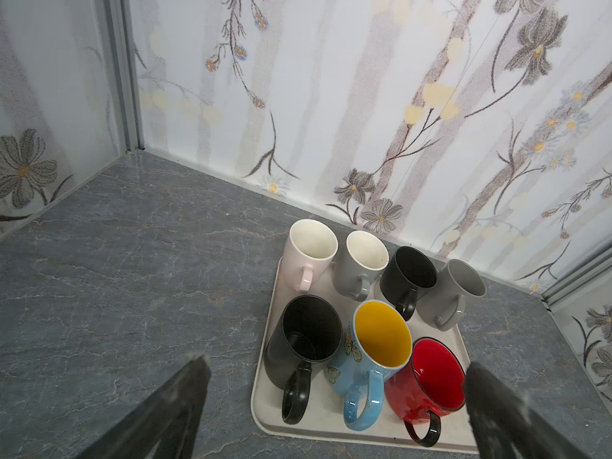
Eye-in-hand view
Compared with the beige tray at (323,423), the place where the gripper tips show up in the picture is higher.
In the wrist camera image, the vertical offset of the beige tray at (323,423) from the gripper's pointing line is 26.9 cm down.
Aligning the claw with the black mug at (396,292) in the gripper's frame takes 11.0 cm right and 20.7 cm down.
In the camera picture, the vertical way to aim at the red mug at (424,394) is down.
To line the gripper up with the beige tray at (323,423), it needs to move 1.3 cm left.
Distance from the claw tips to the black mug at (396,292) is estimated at 36.9 cm.
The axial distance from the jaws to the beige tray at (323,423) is 12.3 cm.
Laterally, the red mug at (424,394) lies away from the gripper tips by 11.2 cm right.
